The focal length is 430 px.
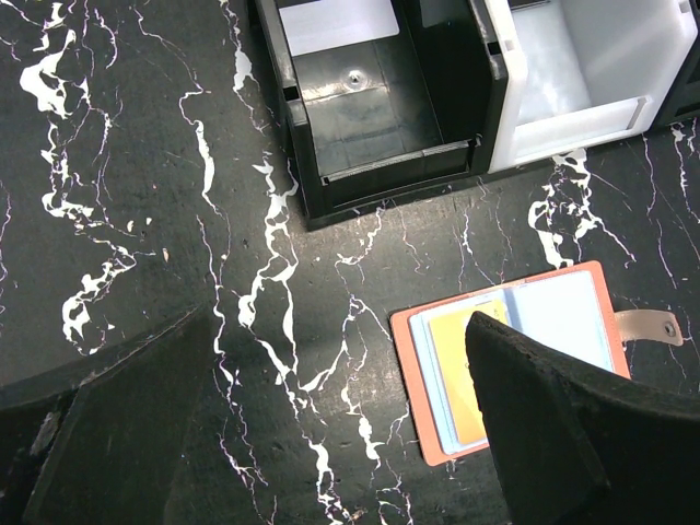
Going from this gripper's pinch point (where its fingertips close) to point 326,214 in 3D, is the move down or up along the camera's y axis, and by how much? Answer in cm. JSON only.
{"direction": "up", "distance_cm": 5.0}

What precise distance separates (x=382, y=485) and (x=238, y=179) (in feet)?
0.734

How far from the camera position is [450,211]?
0.300 m

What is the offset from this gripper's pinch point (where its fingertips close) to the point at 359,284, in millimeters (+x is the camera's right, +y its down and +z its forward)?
(13, -6, 140)

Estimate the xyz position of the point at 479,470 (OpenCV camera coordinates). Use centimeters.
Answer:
(9.4, 14.1, 29.2)

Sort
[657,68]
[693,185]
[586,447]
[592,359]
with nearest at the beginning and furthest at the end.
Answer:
[586,447] < [657,68] < [592,359] < [693,185]

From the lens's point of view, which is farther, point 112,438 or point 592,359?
point 592,359

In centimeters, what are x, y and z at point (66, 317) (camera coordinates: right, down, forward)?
(-17.3, 3.3, 26.5)

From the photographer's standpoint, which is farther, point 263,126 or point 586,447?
point 263,126

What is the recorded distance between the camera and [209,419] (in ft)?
0.894

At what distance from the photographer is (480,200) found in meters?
0.303

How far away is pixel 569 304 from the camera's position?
298 mm

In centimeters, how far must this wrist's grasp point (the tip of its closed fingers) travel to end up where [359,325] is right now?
14.1

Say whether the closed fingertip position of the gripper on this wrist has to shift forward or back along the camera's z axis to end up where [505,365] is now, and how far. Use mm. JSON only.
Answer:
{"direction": "back", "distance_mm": 37}

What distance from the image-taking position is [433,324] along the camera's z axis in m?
0.283

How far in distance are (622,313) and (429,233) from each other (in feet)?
0.505

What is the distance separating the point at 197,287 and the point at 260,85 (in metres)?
0.141

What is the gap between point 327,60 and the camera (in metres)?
0.293

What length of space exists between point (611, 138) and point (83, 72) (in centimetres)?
35.1

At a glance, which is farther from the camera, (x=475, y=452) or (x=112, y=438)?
(x=475, y=452)

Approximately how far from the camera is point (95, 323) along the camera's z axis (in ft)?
0.877

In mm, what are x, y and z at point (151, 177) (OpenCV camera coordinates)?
(-124, -57, 277)

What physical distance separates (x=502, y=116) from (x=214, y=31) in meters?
0.197

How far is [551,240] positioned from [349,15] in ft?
0.700

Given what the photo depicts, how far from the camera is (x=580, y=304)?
29.9 centimetres

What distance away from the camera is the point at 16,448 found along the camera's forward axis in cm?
6.2

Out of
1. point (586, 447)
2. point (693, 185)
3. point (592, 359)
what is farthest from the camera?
point (693, 185)
